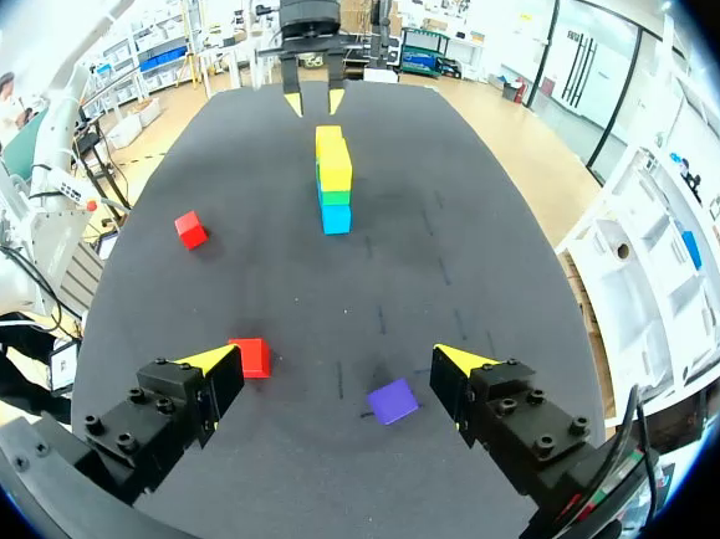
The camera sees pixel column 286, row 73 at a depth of 0.26 m.
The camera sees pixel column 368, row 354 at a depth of 0.24 m.
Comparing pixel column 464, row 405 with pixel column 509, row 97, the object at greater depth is pixel column 509, row 97.
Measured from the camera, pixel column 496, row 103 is 2.82 m away.
